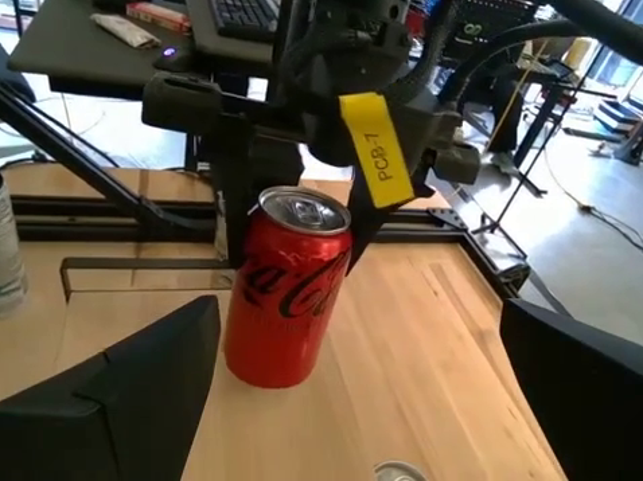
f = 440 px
Q1. Report the depth value at the red can at (291, 273).
A1. 236 millimeters

Q2. What is the maximum extent of the red can at (291, 273)?
A2. 129 millimeters

Q3. Set the gripper width for the red can at (291, 273): how wide is it?
A3. 58 millimeters

